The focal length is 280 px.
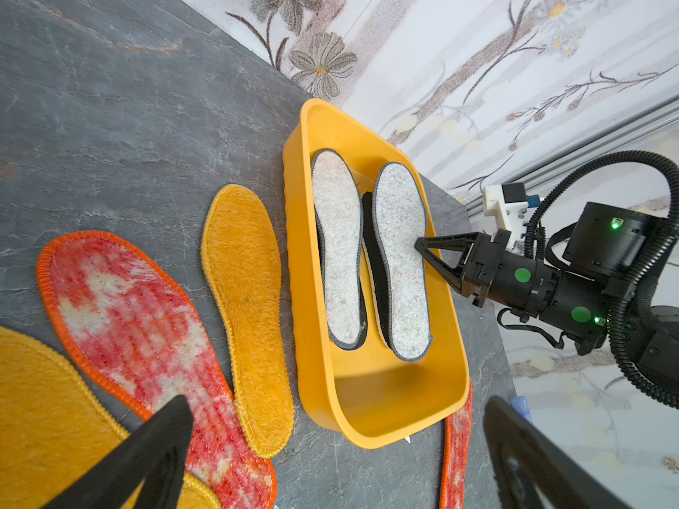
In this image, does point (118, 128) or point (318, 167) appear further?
point (318, 167)

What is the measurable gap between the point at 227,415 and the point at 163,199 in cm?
17.8

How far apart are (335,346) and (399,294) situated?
0.101 meters

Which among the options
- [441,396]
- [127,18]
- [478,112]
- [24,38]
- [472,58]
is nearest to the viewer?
[24,38]

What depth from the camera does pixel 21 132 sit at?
197 mm

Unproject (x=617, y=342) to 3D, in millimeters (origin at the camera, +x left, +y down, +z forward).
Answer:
(-233, 69, 238)

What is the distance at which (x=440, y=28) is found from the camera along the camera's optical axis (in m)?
0.428

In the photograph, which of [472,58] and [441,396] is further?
[472,58]

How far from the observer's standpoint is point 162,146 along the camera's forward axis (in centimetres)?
26.2

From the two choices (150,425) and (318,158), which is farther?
(318,158)

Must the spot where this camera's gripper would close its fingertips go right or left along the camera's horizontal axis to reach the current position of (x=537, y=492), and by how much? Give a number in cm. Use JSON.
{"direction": "right", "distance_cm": 4.8}

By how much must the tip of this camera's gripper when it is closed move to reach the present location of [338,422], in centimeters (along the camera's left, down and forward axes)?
(0.1, 6.9, 12.0)

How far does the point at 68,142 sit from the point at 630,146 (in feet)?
3.247

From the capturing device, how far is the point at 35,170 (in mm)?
196

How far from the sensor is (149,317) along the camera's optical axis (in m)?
0.209

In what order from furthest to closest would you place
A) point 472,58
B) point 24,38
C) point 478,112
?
point 478,112 → point 472,58 → point 24,38

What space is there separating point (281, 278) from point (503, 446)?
253 millimetres

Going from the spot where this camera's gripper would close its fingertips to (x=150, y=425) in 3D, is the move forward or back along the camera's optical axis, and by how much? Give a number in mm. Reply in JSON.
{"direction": "back", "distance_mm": 20}

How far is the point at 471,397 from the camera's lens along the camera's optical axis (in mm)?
488

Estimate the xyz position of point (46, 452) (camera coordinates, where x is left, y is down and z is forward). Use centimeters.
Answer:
(15.9, 10.1, 15.6)

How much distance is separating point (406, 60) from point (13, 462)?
0.580m

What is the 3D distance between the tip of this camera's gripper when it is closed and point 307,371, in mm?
164

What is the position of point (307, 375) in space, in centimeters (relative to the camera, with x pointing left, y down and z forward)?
(2.8, 9.9, 25.1)

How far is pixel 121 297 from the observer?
7.91 inches

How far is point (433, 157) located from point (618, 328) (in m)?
0.512

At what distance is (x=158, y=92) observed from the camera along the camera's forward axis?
27.6 cm

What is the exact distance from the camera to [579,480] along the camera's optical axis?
0.062 meters
